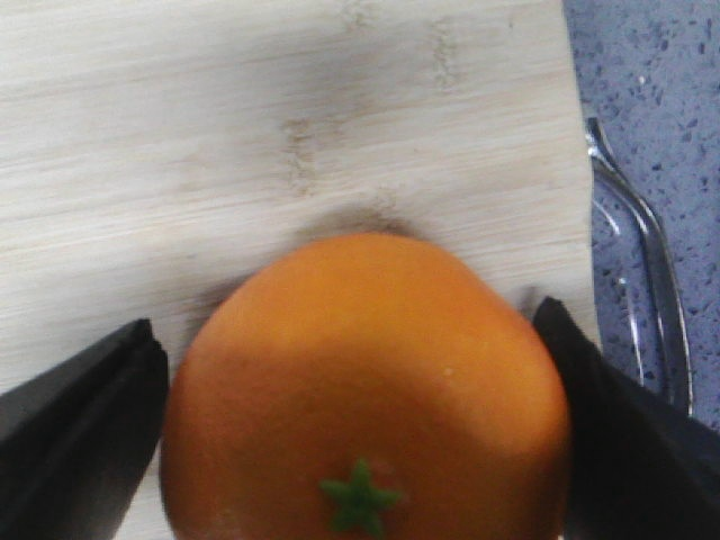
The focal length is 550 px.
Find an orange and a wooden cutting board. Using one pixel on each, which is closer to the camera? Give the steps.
Orange: at (363, 366), depth: about 8.1 cm
Wooden cutting board: at (186, 140), depth: about 13.2 cm
Compare the depths: 8.1 < 13.2
Answer: orange
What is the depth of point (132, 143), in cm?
13.2
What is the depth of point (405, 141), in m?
0.134
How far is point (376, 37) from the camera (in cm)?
13.4
